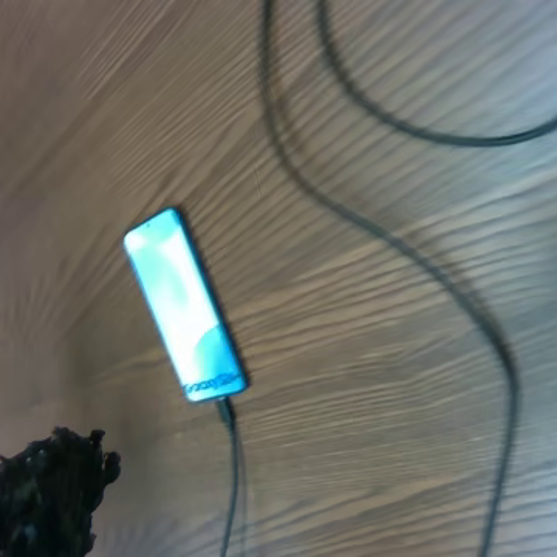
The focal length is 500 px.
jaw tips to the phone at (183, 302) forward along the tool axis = 11.5 in
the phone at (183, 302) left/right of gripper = Left
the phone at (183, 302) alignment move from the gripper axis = 5.4 in to the left, 4.7 in down
